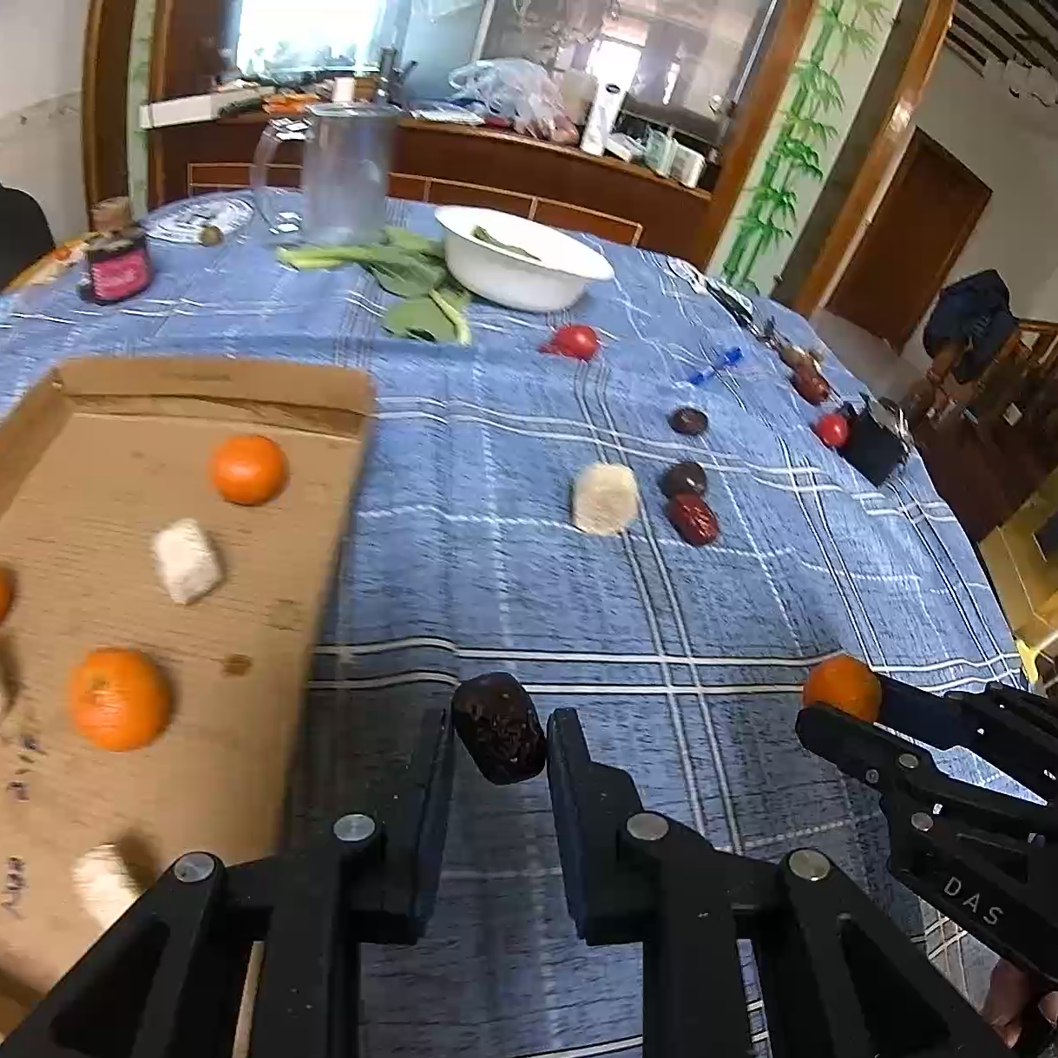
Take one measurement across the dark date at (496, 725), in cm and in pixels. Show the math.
True size ≈ 2.7 cm
Edges: (477, 675), (518, 782)
Apparent size = √((518 - 477)² + (782 - 675)²) = 115 px
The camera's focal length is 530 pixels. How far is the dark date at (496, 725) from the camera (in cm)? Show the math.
Distance from the camera = focal length × true size / apparent size = 530 × 2.7 / 115 = 12.4 cm
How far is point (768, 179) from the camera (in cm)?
76.2
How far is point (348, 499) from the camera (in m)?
0.224
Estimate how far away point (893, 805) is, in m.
0.113
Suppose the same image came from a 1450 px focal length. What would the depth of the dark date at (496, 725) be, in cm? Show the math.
Distance from the camera = focal length × true size / apparent size = 1450 × 2.7 / 115 = 34.0 cm
